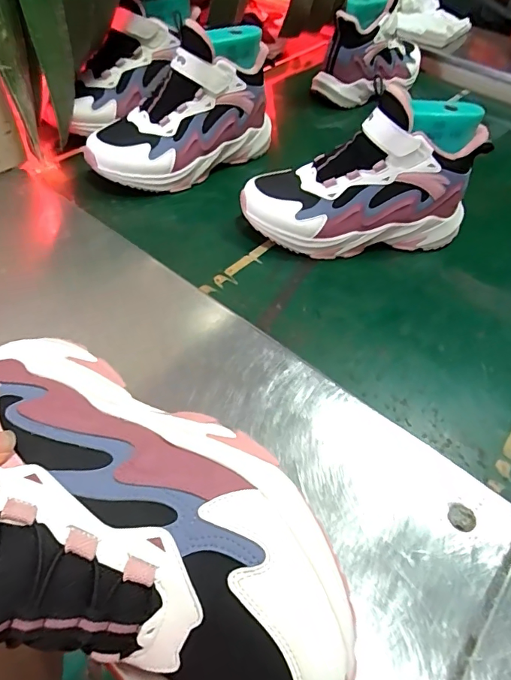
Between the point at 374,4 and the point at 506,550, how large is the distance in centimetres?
76.9

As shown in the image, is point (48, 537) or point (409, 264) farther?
point (409, 264)

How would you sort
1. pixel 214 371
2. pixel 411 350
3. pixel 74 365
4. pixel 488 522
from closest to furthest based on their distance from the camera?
pixel 74 365 < pixel 488 522 < pixel 214 371 < pixel 411 350

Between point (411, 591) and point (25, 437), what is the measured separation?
9.18 inches

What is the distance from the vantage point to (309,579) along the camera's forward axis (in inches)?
7.44

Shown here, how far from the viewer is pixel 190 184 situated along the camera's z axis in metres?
0.586

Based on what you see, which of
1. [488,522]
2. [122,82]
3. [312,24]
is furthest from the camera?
[312,24]

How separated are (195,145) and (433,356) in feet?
1.245

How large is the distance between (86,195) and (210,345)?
291 mm

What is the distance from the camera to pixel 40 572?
0.573ft

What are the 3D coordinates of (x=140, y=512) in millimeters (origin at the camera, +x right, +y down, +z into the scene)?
(-50, 75, 197)

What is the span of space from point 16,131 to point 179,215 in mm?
203

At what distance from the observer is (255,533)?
0.643ft

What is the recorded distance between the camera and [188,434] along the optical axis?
0.232 meters

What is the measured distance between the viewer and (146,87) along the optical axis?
62.5 centimetres

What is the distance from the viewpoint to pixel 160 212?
0.578 meters

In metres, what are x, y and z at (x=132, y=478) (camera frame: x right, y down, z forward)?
(-0.055, 0.063, 0.205)

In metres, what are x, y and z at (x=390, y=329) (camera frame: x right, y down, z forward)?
(0.135, -0.011, 0.454)

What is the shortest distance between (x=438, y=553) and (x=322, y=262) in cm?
32.5

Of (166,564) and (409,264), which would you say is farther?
(409,264)

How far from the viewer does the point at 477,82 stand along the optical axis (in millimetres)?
863

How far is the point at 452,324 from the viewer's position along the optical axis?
46.5 cm
